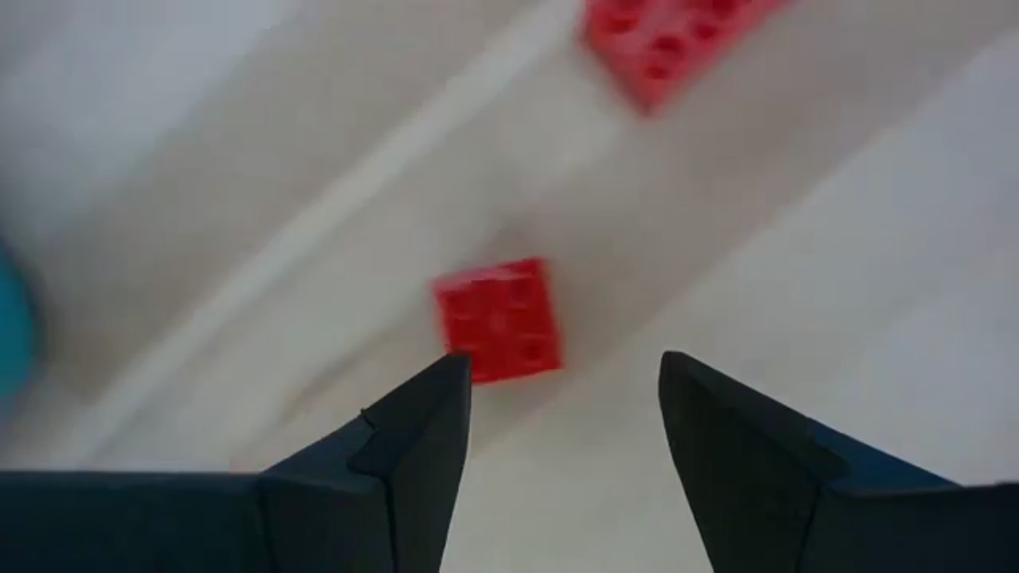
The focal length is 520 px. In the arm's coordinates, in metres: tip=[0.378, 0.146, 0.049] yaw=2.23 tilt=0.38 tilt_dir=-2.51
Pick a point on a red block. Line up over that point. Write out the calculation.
Red block: pixel (494, 300)
Spot straight below the gripper: (550, 365)
Offset right in the image ~ -0.015 m
Offset up in the image ~ 0.018 m
Image right, in the arm's axes = (cos(yaw), sin(yaw)) = (cos(2.23), sin(2.23)) = (-0.612, 0.790)
Image up, in the arm's axes = (-sin(yaw), cos(yaw)) = (-0.790, -0.612)
Move = offset right * image right + offset up * image up = -0.015 * (-0.612, 0.790) + 0.018 * (-0.790, -0.612) = (-0.005, -0.023) m
New position = tip + move = (0.378, 0.146) + (-0.005, -0.023) = (0.373, 0.123) m
Length of the move = sqrt((-0.005)**2 + (-0.023)**2) = 0.024 m
Lined up to begin with (within 0.02 m)? 0.024 >= 0.02, so no
